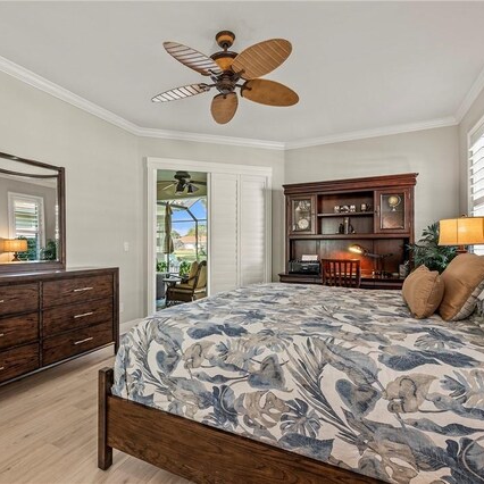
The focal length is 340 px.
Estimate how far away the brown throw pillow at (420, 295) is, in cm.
171.3
